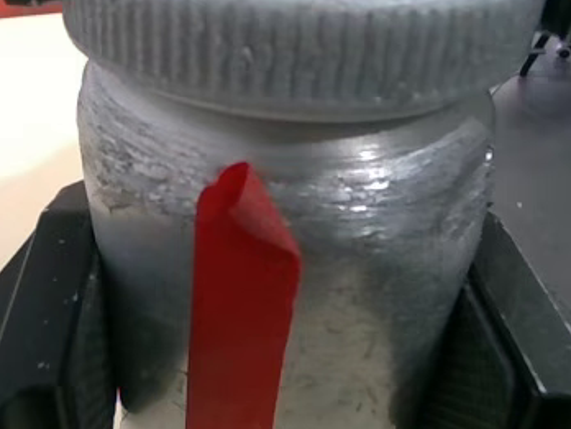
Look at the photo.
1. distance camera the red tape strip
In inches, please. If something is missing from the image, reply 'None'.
Approx. 2.5 in.
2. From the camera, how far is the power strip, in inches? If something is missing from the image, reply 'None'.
None
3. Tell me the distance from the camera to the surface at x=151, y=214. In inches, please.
Approx. 2.4 in.
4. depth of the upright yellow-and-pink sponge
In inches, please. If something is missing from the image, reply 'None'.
None
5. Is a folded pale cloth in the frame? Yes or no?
No.
